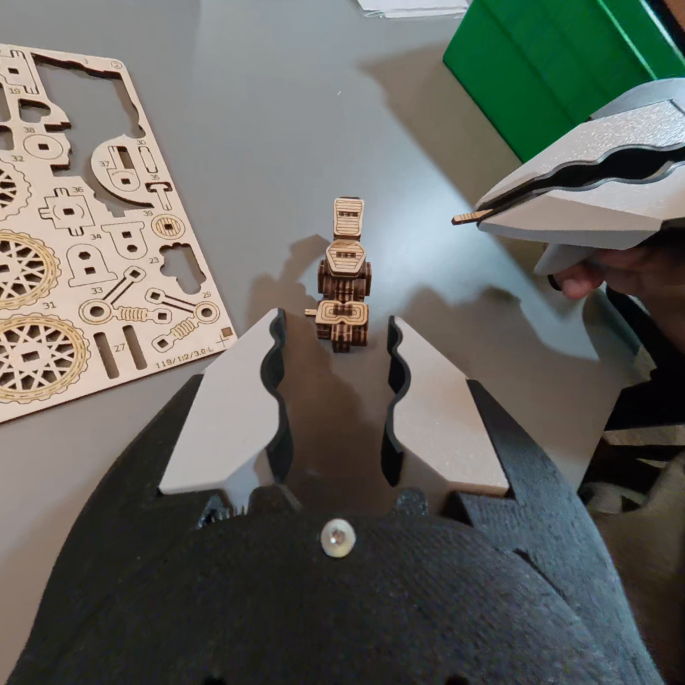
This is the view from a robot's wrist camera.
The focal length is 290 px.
Question: Measure the straight-line distance from point (76, 240) to point (485, 176). Use centimeters. No need to be exact. Tell me briefly.
Answer: Estimated: 32 centimeters.

Question: So which is further, point (526, 183) or point (140, 458)? Tell me briefly.
Answer: The farther one is point (526, 183).

Question: Find the distance between point (140, 458) and point (101, 469). Use centimeters. No need to be exact. Tell me briefly.
Answer: Close to 6 centimeters.

Question: What depth would a depth sensor at the camera report for point (101, 469)? Use centimeters. No need to be exact. Tell me briefly.
Answer: Around 11 centimeters.

Question: what depth is point (442, 250) at
Use centimeters. No need to be exact. Tell me briefly.
Answer: Approximately 22 centimeters.

